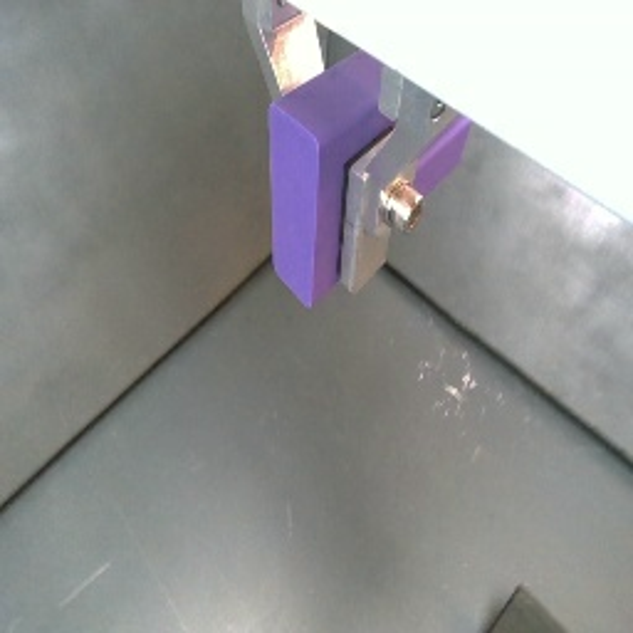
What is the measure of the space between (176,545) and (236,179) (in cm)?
21.4

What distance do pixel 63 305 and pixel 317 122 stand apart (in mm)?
226

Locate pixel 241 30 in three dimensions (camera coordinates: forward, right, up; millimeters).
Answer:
(327, -58, 184)

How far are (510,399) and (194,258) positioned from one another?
25.7cm

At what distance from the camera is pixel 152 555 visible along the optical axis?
23.6 centimetres

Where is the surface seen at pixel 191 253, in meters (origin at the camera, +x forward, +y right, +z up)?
(0.307, -0.093, 0.039)

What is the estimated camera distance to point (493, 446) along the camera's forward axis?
0.890ft

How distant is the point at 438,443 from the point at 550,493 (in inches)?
2.93

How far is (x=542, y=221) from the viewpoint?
28.5 cm

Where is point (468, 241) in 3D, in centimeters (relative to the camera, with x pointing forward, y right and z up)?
(31.0, 12.8, 4.7)

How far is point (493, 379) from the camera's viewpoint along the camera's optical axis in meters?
0.297

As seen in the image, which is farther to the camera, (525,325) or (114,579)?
(525,325)

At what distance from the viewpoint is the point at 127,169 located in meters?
0.280

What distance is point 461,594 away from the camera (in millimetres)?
227

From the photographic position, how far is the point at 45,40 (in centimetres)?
25.3

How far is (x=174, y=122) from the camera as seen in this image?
0.977ft

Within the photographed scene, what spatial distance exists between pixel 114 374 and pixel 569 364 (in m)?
0.326

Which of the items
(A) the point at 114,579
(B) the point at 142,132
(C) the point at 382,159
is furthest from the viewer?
(B) the point at 142,132

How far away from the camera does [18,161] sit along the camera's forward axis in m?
0.245

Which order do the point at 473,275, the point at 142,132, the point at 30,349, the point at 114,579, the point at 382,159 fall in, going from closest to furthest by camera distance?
the point at 382,159, the point at 114,579, the point at 30,349, the point at 142,132, the point at 473,275

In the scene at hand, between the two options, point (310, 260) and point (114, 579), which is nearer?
point (310, 260)

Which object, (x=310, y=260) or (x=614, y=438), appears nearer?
(x=310, y=260)

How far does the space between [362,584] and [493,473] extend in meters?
0.107
